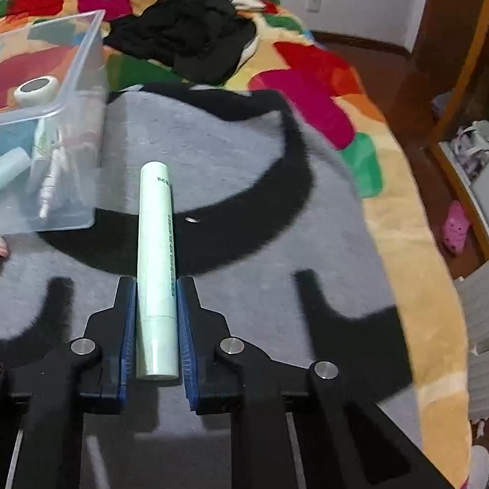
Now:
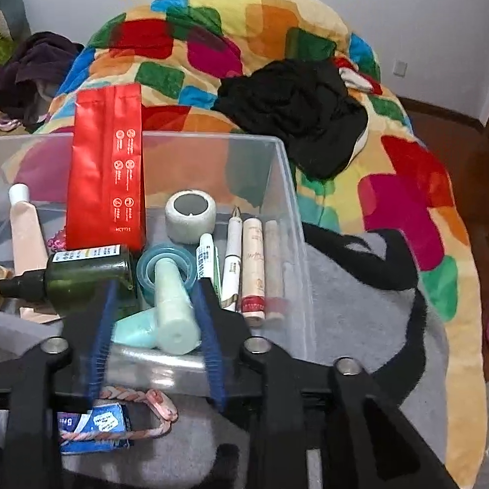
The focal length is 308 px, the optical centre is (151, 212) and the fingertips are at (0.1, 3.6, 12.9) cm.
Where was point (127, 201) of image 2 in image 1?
out of view
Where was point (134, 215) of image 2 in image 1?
out of view
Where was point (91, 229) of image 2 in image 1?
out of view
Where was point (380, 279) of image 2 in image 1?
[239, 108]
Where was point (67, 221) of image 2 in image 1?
out of view
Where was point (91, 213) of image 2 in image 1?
out of view
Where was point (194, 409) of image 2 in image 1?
[30, 247]
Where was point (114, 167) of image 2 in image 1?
out of view
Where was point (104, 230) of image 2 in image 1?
out of view
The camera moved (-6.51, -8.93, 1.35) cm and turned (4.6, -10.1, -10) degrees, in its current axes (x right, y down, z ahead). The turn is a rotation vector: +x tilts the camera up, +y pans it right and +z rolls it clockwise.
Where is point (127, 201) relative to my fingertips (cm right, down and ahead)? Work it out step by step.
Same point in image 1: out of view, so can't triangulate
Depth by eye ~ 20.8 cm
Right of the camera = (x - centre x) * depth / focal length = (127 - 151) * 20.8 / 308 = -1.6 cm
Down from the camera = (y - centre y) * depth / focal length = (201 - 212) * 20.8 / 308 = -0.7 cm
Offset = (right, down, depth) - fingertips = (-1.6, -0.7, 20.8) - (0.1, 3.6, 12.9) = (-1.7, -4.3, 7.9) cm
Between the fingers? no
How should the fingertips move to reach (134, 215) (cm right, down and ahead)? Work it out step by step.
Same point in image 1: out of view, so can't triangulate
Depth by eye ~ 20.6 cm
Right of the camera = (x - centre x) * depth / focal length = (134 - 151) * 20.6 / 308 = -1.1 cm
Down from the camera = (y - centre y) * depth / focal length = (215 - 212) * 20.6 / 308 = 0.2 cm
Offset = (right, down, depth) - fingertips = (-1.1, 0.2, 20.6) - (0.1, 3.6, 12.9) = (-1.2, -3.4, 7.7) cm
Between the fingers? no
